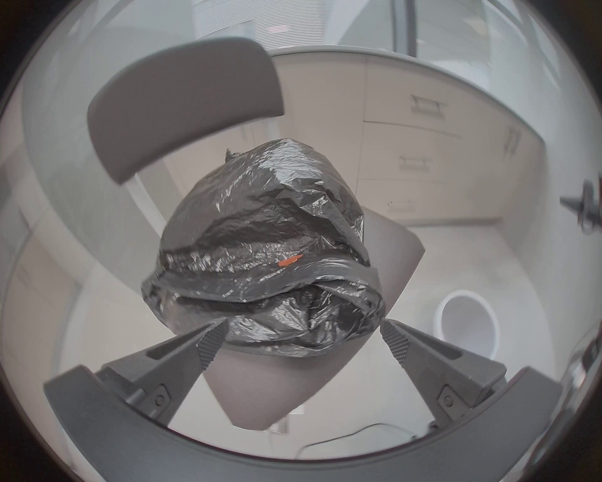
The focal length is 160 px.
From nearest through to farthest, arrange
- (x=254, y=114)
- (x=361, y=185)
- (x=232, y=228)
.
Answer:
(x=232, y=228)
(x=254, y=114)
(x=361, y=185)

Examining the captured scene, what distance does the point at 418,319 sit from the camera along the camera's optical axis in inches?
20.79

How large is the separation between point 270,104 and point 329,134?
26.6 cm

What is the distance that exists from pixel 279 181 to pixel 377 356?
62.9 centimetres

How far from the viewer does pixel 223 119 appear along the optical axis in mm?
252

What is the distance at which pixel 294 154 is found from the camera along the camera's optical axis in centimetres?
20.3

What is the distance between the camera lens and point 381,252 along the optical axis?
23.1cm

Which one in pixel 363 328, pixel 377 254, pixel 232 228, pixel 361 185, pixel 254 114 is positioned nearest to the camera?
pixel 363 328

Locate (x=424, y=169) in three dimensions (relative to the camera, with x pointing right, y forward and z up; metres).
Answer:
(0.525, 0.555, 0.308)

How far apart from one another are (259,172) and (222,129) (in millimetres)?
200

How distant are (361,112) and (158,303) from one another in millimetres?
719

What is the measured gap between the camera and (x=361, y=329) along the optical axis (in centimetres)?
14.6

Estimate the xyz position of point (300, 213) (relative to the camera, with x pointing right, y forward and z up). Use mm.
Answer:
(-1, 168, 29)

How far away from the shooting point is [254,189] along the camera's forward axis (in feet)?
0.569

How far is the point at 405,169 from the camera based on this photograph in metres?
0.567

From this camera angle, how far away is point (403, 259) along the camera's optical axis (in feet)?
0.724

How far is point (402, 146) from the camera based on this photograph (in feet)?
1.628

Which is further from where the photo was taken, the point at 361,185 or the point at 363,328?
the point at 361,185

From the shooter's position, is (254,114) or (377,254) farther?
(254,114)

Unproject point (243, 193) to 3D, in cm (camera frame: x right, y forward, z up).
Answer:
(-6.6, 17.8, 5.6)

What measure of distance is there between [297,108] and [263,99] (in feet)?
0.672

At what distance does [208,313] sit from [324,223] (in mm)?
188

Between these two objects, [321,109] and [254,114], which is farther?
[321,109]
